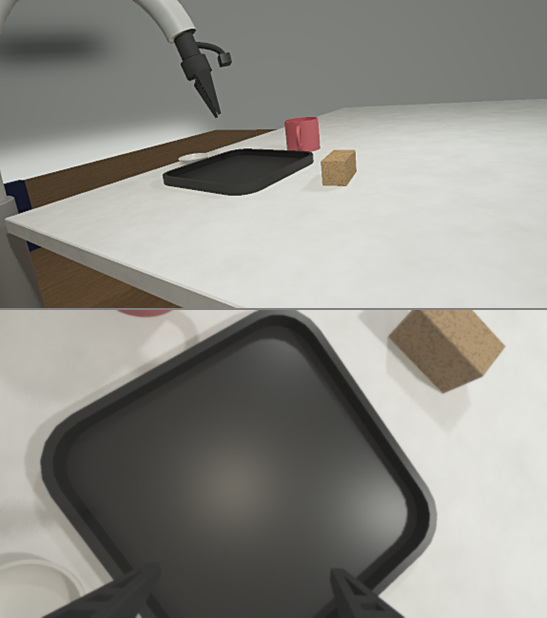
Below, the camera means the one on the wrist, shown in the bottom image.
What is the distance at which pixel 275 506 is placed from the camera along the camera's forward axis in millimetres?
234

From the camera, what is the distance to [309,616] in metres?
0.231

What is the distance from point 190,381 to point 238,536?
5.75 inches

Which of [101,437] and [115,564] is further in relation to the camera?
[101,437]

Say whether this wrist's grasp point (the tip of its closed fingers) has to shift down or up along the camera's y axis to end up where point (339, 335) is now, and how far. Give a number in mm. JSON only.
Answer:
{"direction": "up", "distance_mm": 178}

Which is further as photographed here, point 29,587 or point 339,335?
point 339,335

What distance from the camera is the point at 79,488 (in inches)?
8.11

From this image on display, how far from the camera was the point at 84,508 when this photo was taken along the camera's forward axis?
201mm

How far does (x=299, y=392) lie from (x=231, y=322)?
0.094 m

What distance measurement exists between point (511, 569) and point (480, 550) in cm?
4.6

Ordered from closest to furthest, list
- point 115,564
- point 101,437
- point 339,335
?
point 115,564, point 101,437, point 339,335

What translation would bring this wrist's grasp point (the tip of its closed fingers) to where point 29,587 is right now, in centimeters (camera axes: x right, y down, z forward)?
(-17.4, 5.0, 9.1)

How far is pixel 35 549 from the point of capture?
199 mm

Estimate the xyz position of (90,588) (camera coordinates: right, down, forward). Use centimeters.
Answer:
(-14.7, 10.0, 20.4)

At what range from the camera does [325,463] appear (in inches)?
9.72

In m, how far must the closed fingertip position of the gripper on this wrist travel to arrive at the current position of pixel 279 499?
0.135

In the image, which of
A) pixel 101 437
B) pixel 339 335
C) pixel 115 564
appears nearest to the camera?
pixel 115 564

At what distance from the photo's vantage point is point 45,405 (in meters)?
0.209

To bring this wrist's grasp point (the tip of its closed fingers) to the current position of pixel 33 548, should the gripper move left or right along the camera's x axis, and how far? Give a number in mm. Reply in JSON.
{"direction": "left", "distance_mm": 177}

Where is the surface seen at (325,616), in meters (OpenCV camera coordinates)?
(0.048, 0.141, 0.234)

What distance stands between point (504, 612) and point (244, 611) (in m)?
0.281

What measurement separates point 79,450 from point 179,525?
0.334 feet

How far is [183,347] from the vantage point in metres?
0.234

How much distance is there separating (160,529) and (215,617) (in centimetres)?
8.9

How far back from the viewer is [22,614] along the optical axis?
0.191m

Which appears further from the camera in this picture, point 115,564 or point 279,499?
point 279,499

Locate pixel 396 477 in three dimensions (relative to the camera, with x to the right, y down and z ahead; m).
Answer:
(0.127, 0.014, 0.260)
